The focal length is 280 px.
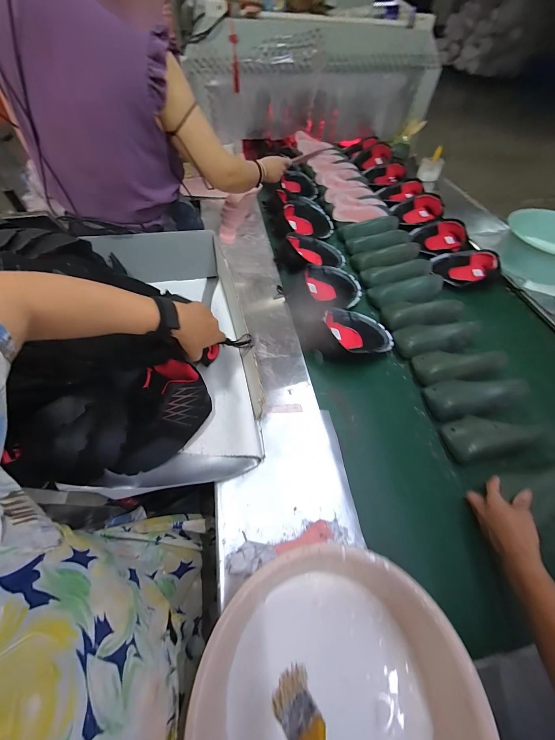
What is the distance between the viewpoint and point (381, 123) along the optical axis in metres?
1.70

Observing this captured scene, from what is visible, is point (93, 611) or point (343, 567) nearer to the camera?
point (93, 611)

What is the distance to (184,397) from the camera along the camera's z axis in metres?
0.55

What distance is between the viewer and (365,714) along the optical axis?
0.35 meters

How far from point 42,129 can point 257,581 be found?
3.501 ft

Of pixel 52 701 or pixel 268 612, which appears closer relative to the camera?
pixel 52 701

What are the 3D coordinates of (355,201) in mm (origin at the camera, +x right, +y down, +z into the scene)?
(332, -718, 1190)

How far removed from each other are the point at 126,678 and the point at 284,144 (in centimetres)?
215.2

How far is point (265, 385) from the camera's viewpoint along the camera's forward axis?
66.7 centimetres

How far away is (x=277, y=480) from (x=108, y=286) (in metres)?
0.43

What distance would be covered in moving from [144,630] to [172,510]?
0.28 meters

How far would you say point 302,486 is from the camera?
1.754 feet

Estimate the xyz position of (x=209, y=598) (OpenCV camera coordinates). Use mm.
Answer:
(-116, 391, 478)

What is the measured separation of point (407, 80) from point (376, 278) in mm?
1485

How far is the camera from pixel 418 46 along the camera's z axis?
139.4cm

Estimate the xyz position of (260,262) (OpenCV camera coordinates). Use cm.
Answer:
(-5.9, -36.8, 96.0)

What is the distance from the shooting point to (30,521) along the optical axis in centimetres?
21.5

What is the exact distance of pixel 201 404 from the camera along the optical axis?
0.57 meters

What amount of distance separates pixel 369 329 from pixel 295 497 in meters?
0.51

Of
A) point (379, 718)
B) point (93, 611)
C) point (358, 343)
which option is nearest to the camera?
point (93, 611)

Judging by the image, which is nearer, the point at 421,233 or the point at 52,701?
the point at 52,701

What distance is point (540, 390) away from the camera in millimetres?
717

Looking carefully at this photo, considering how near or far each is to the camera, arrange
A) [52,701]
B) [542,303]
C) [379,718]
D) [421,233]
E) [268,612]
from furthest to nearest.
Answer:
[421,233]
[542,303]
[268,612]
[379,718]
[52,701]
